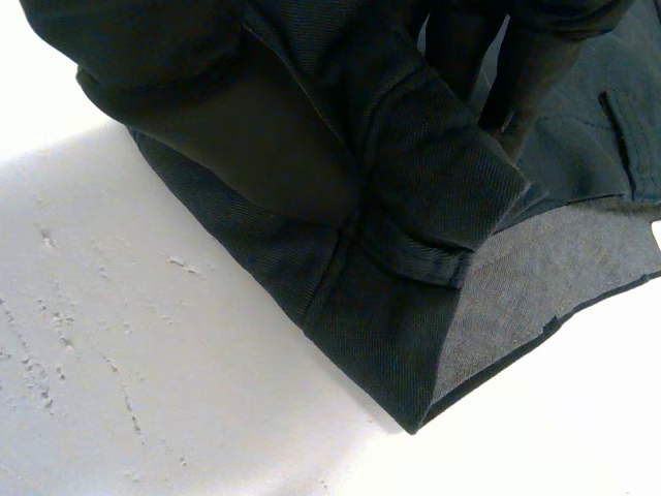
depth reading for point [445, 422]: 12.5 centimetres
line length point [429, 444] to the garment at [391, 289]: 5.5 centimetres
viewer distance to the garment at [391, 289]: 9.9 centimetres
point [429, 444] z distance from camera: 12.0 centimetres
